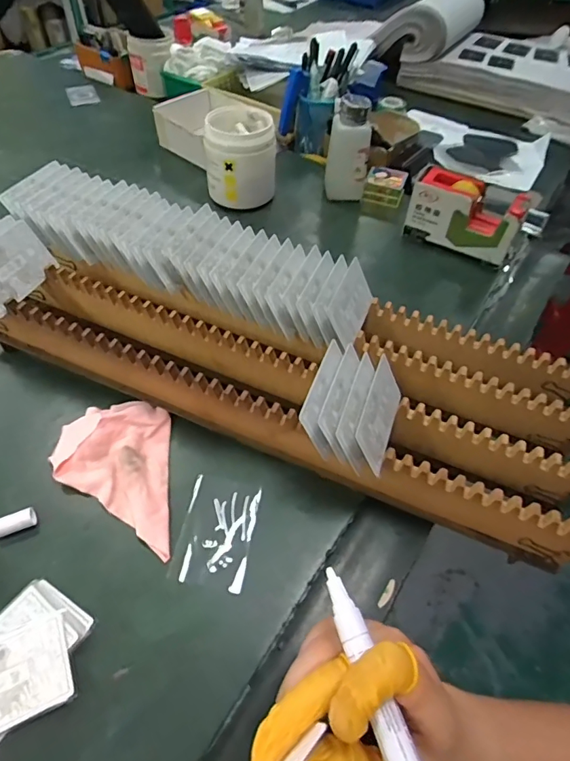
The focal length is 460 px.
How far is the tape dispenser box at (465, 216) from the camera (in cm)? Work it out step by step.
Opposite edges: (411, 193), (521, 230)
True size ≈ 14.8 cm
Size in the image = √((521 - 411)² + (230 - 193)²) = 116 px
Distance from the camera = focal length × true size / size in the image = 460 × 14.8 / 116 = 58.7 cm
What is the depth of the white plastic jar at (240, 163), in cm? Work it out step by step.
Opposite edges: (240, 103), (240, 210)
True size ≈ 14.8 cm
Size in the image = 210 - 103 = 107 px
Distance from the camera = focal length × true size / size in the image = 460 × 14.8 / 107 = 63.6 cm
